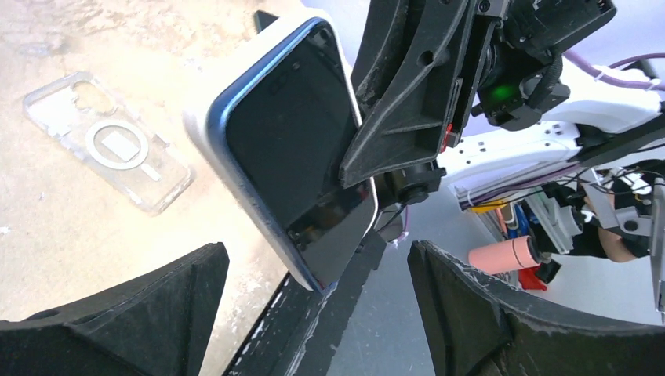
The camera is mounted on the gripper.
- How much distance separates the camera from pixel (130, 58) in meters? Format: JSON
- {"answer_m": 0.393}
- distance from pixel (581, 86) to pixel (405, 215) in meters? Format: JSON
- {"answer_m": 0.367}
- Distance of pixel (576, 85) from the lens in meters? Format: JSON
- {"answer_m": 0.339}
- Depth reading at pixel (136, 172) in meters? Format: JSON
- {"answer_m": 0.354}
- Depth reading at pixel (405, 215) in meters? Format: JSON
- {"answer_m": 0.652}
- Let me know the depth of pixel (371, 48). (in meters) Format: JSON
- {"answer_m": 0.197}
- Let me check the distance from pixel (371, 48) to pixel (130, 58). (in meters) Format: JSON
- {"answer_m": 0.336}
